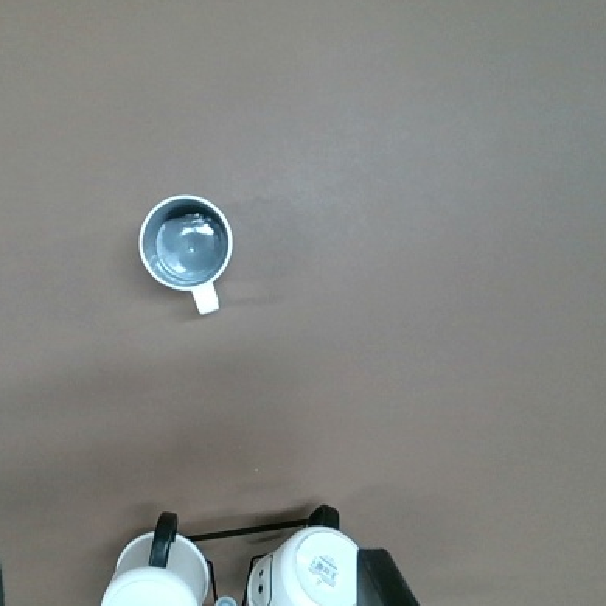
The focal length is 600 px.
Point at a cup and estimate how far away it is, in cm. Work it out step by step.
Location: (187, 238)
Edge pixels: (141, 241), (227, 262)
Apparent size = √((227 - 141)² + (262 - 241)²) = 89 px
Real size ≈ 9.0 cm
Distance = focal length × real size / apparent size = 600 × 9.0 / 89 = 60.7 cm
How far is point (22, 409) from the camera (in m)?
0.647
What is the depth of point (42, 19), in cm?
59.1
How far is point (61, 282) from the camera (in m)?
0.628
